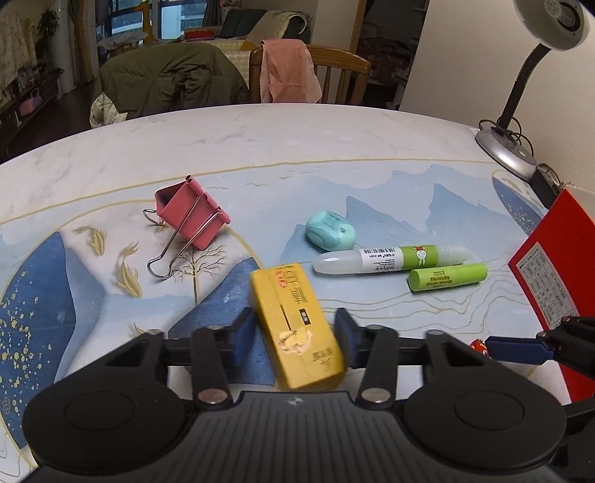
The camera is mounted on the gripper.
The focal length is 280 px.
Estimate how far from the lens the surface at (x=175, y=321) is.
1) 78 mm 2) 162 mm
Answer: 2
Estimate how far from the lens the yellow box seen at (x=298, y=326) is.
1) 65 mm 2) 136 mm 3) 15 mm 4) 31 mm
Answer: 2
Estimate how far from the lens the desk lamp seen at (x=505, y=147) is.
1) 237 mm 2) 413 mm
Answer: 2
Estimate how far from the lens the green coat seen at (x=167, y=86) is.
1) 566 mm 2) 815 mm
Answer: 2
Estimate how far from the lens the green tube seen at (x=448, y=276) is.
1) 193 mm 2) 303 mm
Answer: 1
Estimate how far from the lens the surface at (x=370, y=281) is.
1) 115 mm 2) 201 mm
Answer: 2
